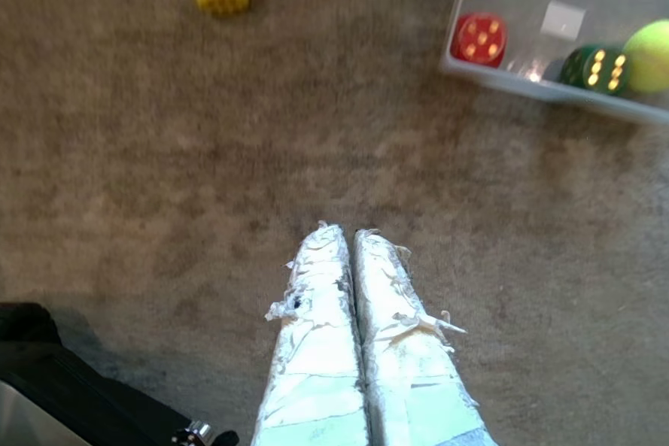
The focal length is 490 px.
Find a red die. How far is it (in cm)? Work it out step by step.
Pixel: (480, 38)
Edge pixels: (455, 32), (506, 43)
Span in the image = sqrt((506 - 455)^2 + (43 - 32)^2) = 52 px
Real span ≈ 5.2 cm
Depth = focal length * real span / span in the image = 490 * 5.2 / 52 = 49.0 cm
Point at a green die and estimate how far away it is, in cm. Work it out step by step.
Pixel: (597, 62)
Edge pixels: (567, 59), (628, 74)
Span in the image = sqrt((628 - 567)^2 + (74 - 59)^2) = 63 px
Real span ≈ 5.9 cm
Depth = focal length * real span / span in the image = 490 * 5.9 / 63 = 45.9 cm
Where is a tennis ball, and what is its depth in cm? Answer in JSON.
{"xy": [661, 47], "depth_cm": 46.9}
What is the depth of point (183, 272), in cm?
56.7
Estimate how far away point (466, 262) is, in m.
0.558
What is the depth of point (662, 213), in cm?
54.9
